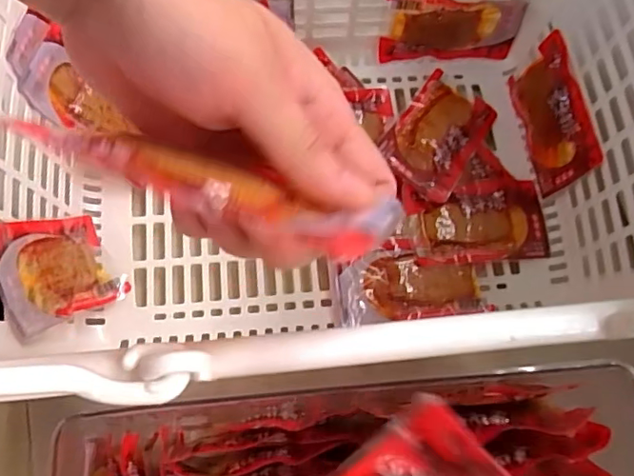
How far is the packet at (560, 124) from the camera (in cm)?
42.5
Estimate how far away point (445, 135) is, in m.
0.42
